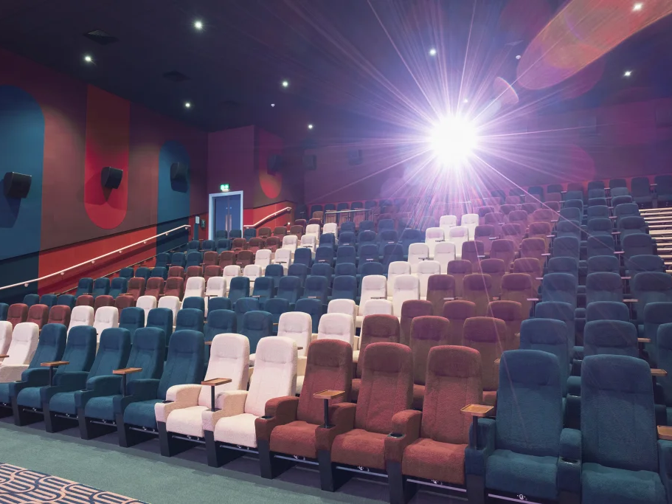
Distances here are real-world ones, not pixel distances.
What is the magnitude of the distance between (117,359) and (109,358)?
0.12 m

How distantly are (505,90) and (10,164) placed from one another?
9.63 meters

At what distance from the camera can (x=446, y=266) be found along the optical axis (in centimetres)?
695

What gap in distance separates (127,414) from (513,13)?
7296mm

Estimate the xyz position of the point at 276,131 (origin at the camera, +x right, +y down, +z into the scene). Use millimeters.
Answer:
(-1603, -3212, 13207)

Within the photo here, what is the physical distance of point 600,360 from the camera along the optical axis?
2876 millimetres

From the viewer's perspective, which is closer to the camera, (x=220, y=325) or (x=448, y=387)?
(x=448, y=387)

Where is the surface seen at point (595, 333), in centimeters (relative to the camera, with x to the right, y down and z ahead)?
(184, 58, 358)

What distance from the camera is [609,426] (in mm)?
2767

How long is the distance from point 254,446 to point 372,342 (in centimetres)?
121

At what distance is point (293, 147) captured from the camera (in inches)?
545

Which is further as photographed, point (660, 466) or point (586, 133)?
point (586, 133)

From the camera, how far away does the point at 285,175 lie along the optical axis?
13744 mm

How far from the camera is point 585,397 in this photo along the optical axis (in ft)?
9.44

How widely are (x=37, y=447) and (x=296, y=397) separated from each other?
2.10m

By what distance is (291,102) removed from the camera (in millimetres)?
11052

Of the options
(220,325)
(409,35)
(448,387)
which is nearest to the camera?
(448,387)

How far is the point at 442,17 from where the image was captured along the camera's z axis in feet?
24.6

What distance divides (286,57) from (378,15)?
1.96 m

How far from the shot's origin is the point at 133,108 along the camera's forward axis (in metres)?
10.7

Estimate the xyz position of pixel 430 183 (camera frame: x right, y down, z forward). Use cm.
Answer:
(233, -170, 1238)

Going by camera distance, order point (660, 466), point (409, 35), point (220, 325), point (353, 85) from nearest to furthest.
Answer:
point (660, 466) < point (220, 325) < point (409, 35) < point (353, 85)

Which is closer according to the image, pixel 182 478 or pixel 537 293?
pixel 182 478
